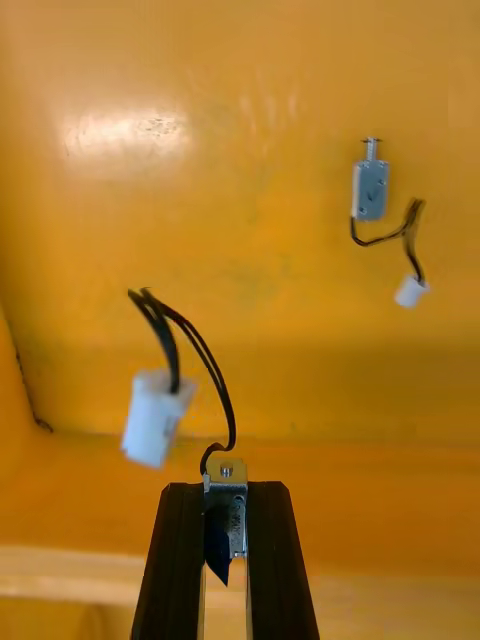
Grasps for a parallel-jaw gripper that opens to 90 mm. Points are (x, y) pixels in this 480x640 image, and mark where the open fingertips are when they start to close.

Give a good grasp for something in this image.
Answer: [[321, 180], [413, 178]]

